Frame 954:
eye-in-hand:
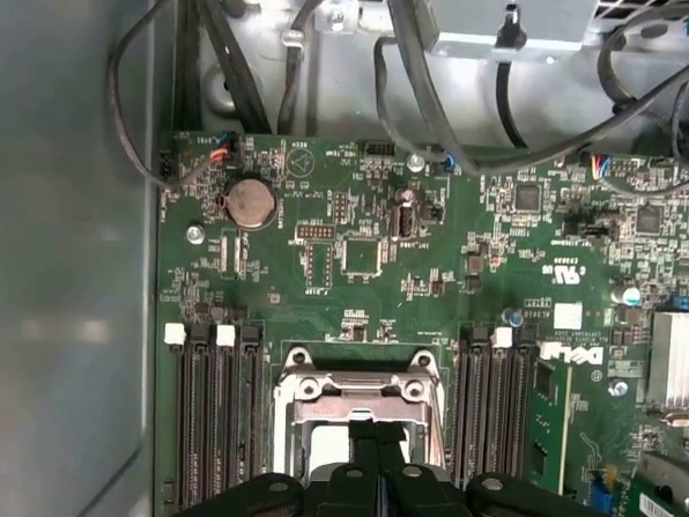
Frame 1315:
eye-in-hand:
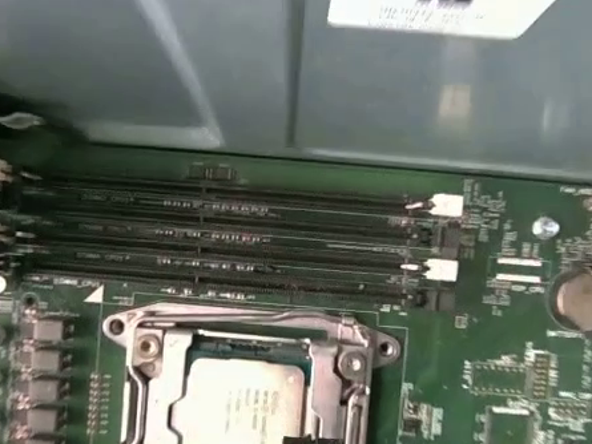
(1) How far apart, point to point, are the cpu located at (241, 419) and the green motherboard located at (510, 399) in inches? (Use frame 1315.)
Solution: The straight-line distance between the cpu located at (241, 419) and the green motherboard located at (510, 399) is 3.7 inches.
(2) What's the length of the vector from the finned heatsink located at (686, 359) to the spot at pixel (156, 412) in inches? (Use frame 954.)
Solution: From the finned heatsink located at (686, 359) to the spot at pixel (156, 412) it is 9.4 inches.
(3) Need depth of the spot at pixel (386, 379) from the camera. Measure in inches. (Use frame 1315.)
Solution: The spot at pixel (386, 379) lies at roughly 7.2 inches from the camera.
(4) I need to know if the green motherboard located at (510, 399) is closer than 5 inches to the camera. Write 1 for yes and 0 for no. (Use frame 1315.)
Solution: 0
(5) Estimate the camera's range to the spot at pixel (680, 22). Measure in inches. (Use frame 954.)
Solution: From the lens, the spot at pixel (680, 22) is about 8.3 inches away.
